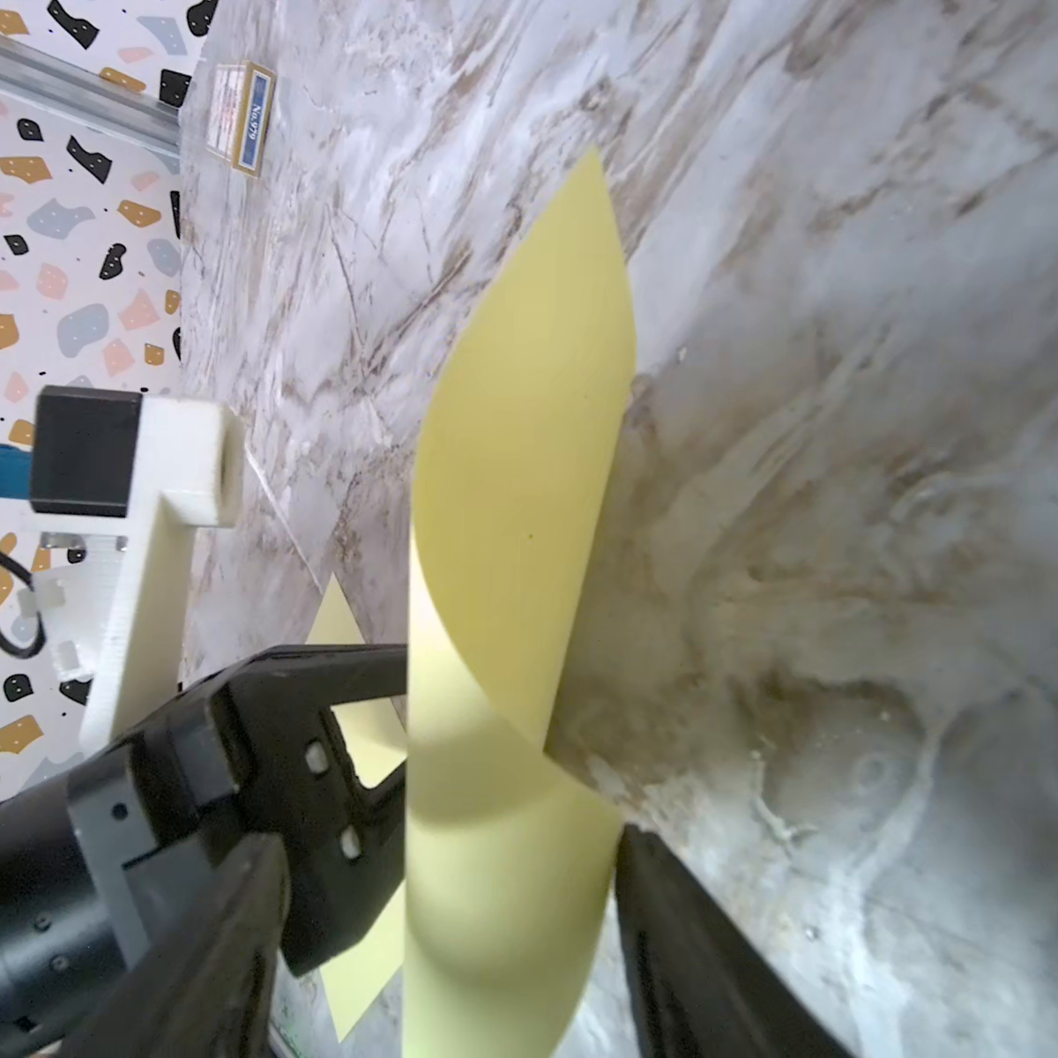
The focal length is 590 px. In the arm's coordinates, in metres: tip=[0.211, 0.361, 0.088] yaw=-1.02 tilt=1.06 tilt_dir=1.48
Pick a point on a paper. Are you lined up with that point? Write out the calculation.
Paper: pixel (361, 972)
Going straight down, the gripper lands at: (713, 780)
Gap right in the image ≈ -0.170 m
Gap up in the image ≈ -0.120 m
Image right, in the arm's axes = (cos(yaw), sin(yaw)) = (cos(-1.02), sin(-1.02)) = (0.523, -0.852)
Image up, in the arm's axes = (-sin(yaw), cos(yaw)) = (0.852, 0.523)
Move = gap right × image right + gap up × image up = -0.170 × (0.523, -0.852) + (-0.120) × (0.852, 0.523) = (-0.191, 0.082) m
New position = tip + move = (0.211, 0.361) + (-0.191, 0.082) = (0.020, 0.443) m
Distance to move = √((-0.191)² + 0.082²) = 0.208 m
Lined up (within 0.02 m)? 0.208 ≥ 0.02, so no
